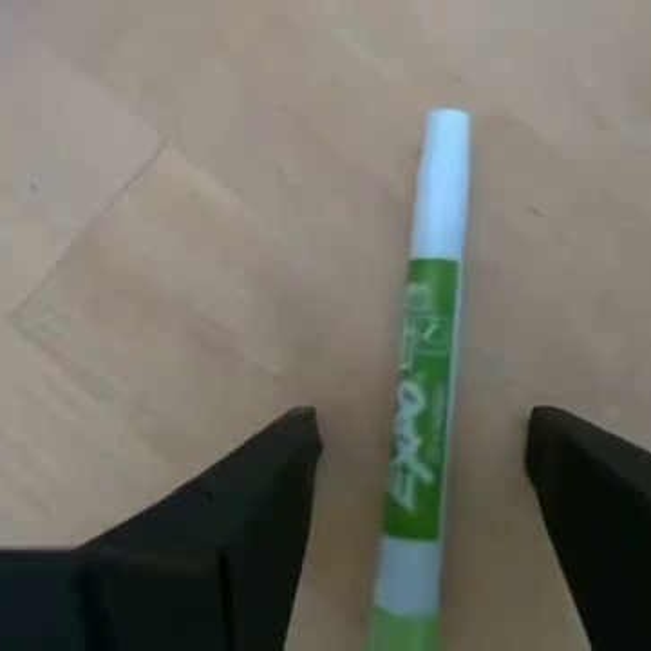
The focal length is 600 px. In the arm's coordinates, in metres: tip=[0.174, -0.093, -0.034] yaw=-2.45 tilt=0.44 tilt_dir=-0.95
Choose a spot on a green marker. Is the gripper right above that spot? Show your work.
Green marker: at (418, 396)
Spot straight below the gripper: (420, 433)
Offset right in the image ≈ -0.004 m
Offset up in the image ≈ 0.007 m
Image right, in the arm's axes = (cos(yaw), sin(yaw)) = (cos(-2.45), sin(-2.45)) = (-0.770, -0.638)
Image up, in the arm's axes = (-sin(yaw), cos(yaw)) = (0.638, -0.770)
Move = offset right · image right + offset up · image up = -0.004 · (-0.770, -0.638) + 0.007 · (0.638, -0.770) = (0.008, -0.003) m
Target = tip + move = (0.174, -0.093) + (0.008, -0.003) = (0.182, -0.096) m
Distance to move = √(0.008² + (-0.003)²) = 0.009 m
Lined up (within 0.02 m)? 0.009 < 0.02, so yes
